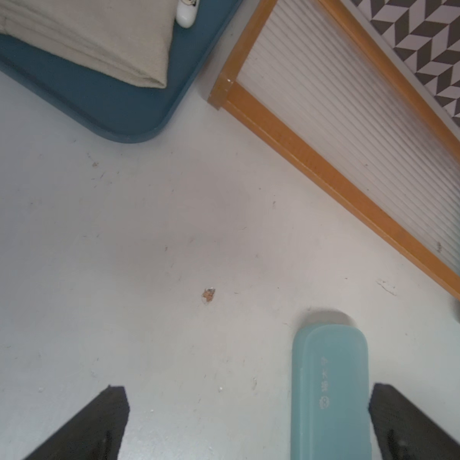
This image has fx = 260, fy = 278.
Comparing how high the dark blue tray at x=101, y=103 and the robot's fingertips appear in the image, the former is higher.
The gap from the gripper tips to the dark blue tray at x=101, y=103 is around 19.8 cm.
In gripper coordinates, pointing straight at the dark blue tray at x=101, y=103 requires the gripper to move up.
